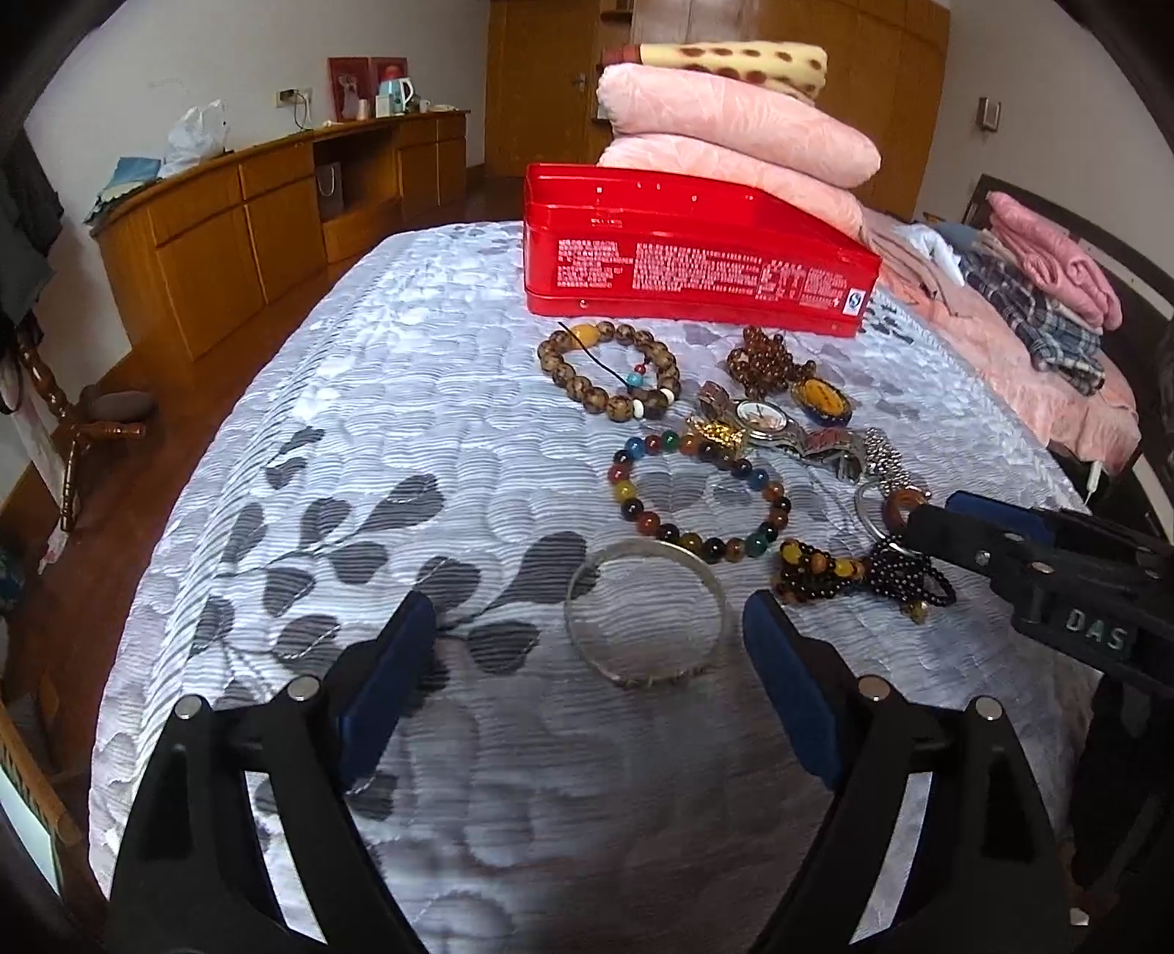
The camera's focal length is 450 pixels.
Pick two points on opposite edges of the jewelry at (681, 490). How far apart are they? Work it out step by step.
Real size ~ 6.6 cm
Edges: (613, 460), (779, 533)
Size in the image = sqrt((779 - 613)**2 + (533 - 460)**2) = 181 px
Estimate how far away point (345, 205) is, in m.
1.547
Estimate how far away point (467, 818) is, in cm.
8.4
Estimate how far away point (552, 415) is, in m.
0.190
